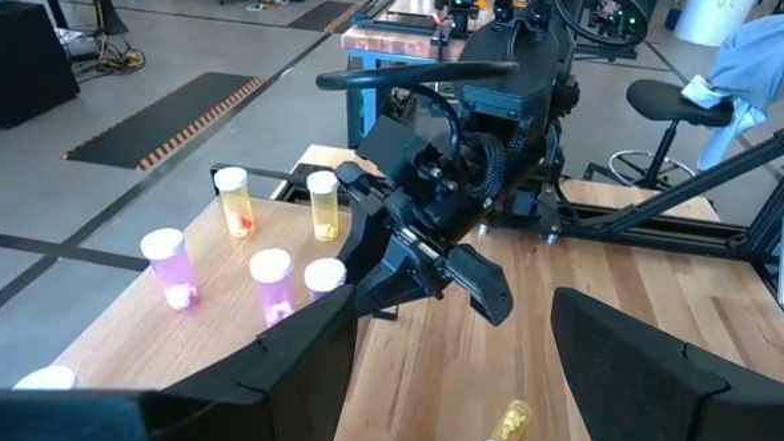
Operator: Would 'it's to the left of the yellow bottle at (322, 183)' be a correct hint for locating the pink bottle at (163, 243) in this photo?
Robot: yes
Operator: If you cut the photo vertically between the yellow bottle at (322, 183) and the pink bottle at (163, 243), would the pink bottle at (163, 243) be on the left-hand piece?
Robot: yes
